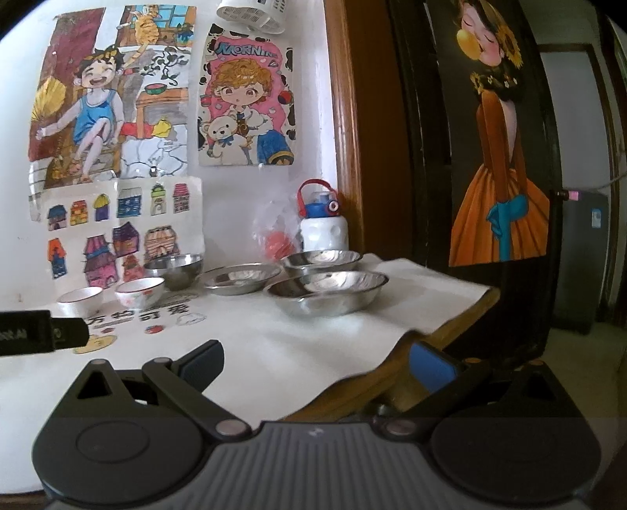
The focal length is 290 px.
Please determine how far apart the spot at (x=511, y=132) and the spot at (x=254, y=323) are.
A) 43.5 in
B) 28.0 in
A
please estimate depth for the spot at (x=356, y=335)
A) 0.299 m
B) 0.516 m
A
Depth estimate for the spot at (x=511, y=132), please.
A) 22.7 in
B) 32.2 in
B
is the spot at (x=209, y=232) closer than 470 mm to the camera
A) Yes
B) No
B
